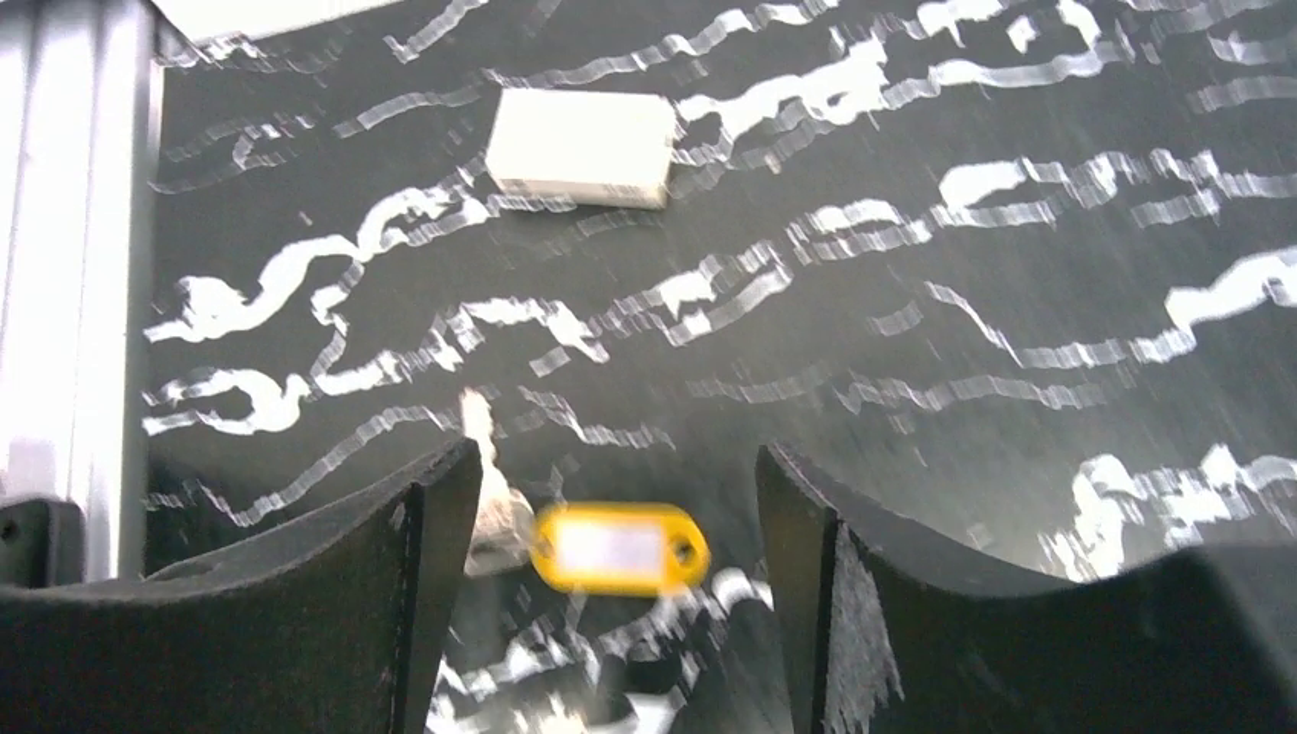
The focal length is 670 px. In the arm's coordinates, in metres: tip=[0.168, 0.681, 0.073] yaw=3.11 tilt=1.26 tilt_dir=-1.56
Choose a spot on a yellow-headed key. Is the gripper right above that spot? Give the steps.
Yellow-headed key: pixel (620, 548)
Spot straight below the gripper: (638, 493)
Offset right in the image ~ -0.005 m
Offset up in the image ~ -0.016 m
Image right, in the arm's axes = (cos(yaw), sin(yaw)) = (cos(3.11), sin(3.11)) = (-1.000, 0.032)
Image up, in the arm's axes = (-sin(yaw), cos(yaw)) = (-0.032, -1.000)
Move = offset right * image right + offset up * image up = -0.005 * (-1.000, 0.032) + (-0.016) * (-0.032, -1.000) = (0.006, 0.016) m
Goal = tip + move = (0.168, 0.681) + (0.006, 0.016) = (0.174, 0.697) m
Length of the move = sqrt(0.006**2 + 0.016**2) = 0.017 m
Lined up (within 0.02 m)? 0.017 < 0.02, so yes
